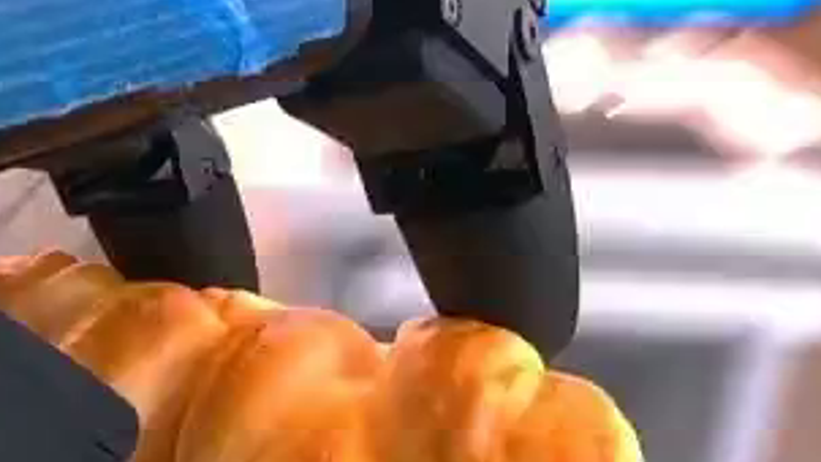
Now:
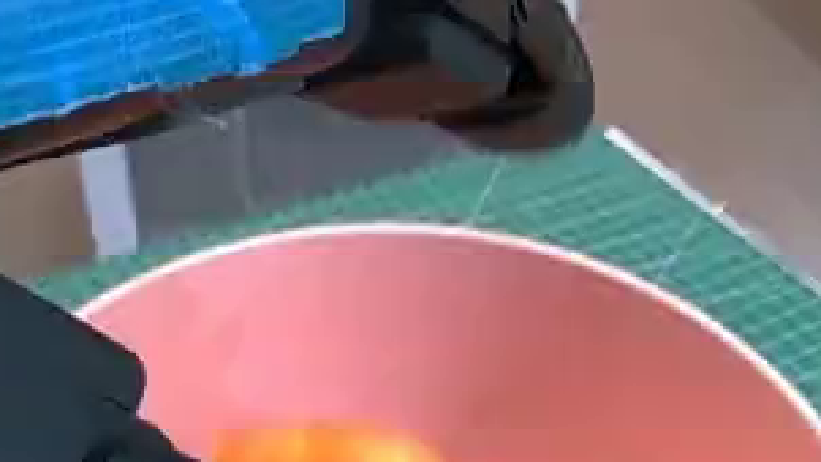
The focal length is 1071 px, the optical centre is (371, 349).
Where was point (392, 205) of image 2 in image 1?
out of view
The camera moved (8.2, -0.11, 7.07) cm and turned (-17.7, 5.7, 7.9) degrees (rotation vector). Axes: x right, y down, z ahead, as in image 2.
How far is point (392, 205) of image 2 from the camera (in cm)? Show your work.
In image 1: out of view, so can't triangulate
Depth ≈ 46.5 cm
